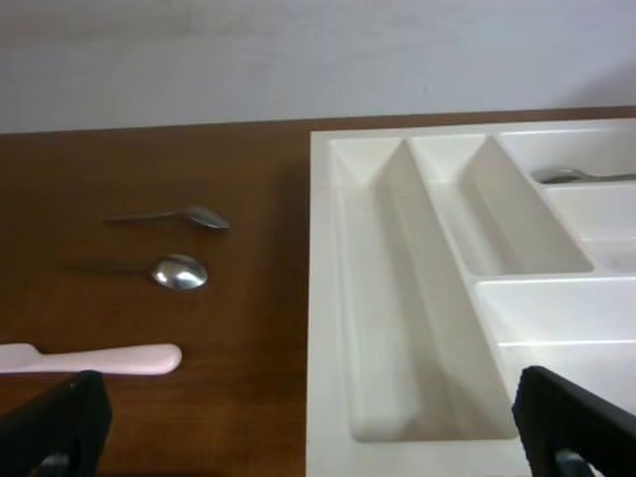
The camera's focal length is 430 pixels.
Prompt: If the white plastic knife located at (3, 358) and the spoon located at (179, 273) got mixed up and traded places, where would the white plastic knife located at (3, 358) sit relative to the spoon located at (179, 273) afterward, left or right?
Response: right

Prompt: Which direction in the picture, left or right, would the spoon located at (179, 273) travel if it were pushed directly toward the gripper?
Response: right

